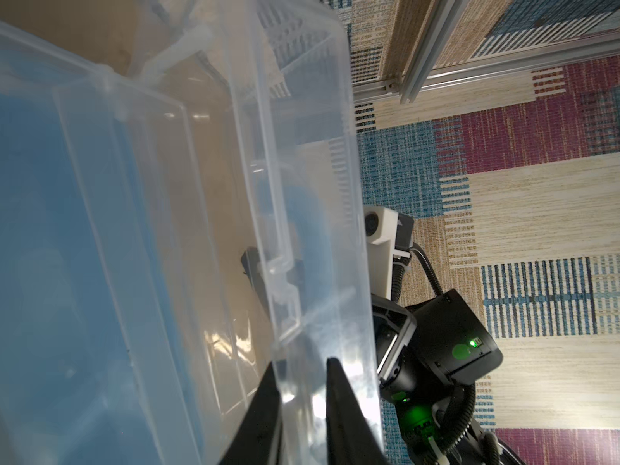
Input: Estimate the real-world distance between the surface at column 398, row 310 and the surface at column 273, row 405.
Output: ~124 mm
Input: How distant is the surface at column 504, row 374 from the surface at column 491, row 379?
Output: ~30 mm
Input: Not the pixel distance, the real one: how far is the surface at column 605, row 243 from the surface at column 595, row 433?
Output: ~391 mm
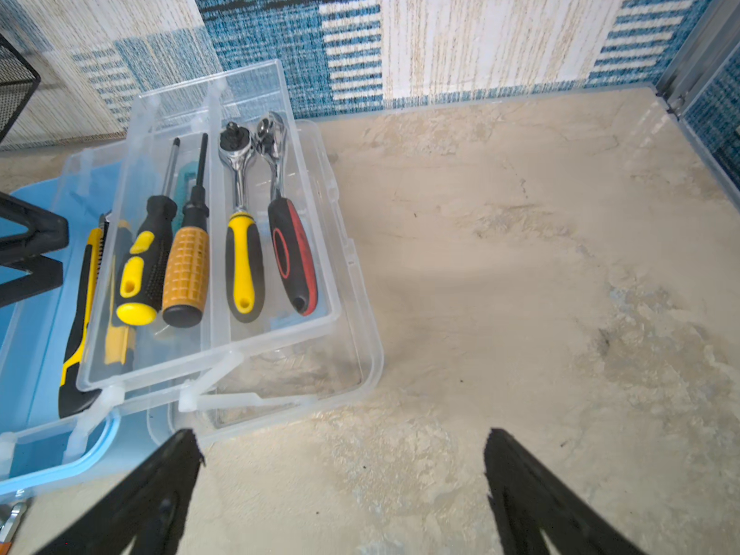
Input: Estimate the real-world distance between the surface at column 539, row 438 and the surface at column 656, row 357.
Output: ~108 mm
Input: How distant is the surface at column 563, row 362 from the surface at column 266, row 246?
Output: ~232 mm
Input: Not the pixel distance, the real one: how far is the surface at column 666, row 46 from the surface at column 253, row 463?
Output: ~596 mm
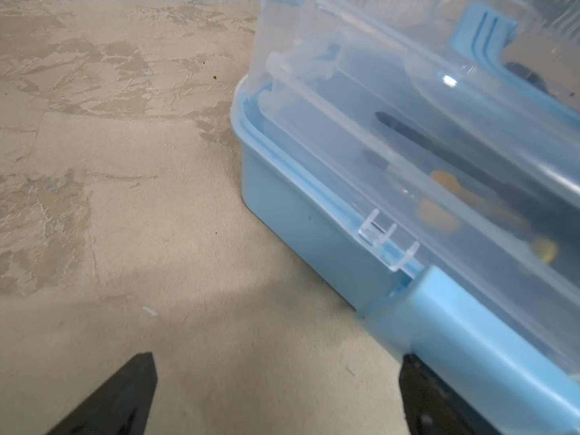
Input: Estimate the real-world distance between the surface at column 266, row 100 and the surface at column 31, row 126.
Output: ~194 mm
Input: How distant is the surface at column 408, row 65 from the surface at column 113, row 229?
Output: ~178 mm
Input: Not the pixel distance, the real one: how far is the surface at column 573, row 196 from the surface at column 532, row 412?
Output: ~54 mm
